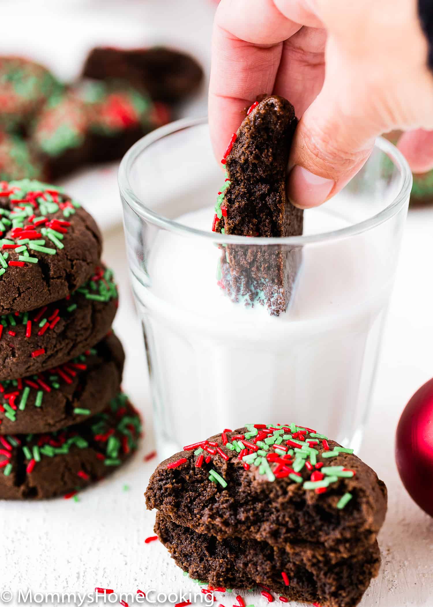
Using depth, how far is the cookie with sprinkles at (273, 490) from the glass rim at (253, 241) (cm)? 6.7 cm.
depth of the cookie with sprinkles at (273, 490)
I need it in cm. 26.3 cm.
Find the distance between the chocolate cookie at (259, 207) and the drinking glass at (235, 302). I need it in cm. 2.9 cm.
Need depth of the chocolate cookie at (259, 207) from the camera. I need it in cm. 29.0 cm.
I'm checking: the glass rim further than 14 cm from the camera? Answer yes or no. Yes.
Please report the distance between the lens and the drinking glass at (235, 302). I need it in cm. 29.6 cm.
